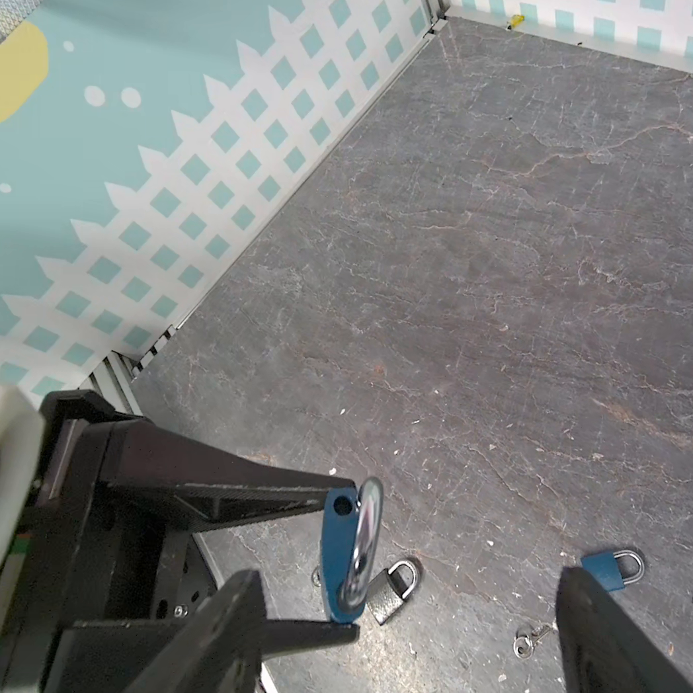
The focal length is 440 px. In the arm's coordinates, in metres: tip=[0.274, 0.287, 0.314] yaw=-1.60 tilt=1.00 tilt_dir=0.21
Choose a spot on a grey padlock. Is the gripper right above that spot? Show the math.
Grey padlock: at (383, 603)
Going straight down, the gripper lands at: (544, 598)
Offset right in the image ≈ -0.133 m
Offset up in the image ≈ -0.002 m
Image right, in the arm's axes = (cos(yaw), sin(yaw)) = (cos(-1.60), sin(-1.60)) = (-0.029, -1.000)
Image up, in the arm's axes = (-sin(yaw), cos(yaw)) = (1.000, -0.029)
Move = offset right × image right + offset up × image up = -0.133 × (-0.029, -1.000) + (-0.002) × (1.000, -0.029) = (0.002, 0.133) m
New position = tip + move = (0.274, 0.287) + (0.002, 0.133) = (0.276, 0.420) m
Distance to move = √(0.002² + 0.133²) = 0.133 m
Lined up (within 0.02 m)? 0.133 ≥ 0.02, so no
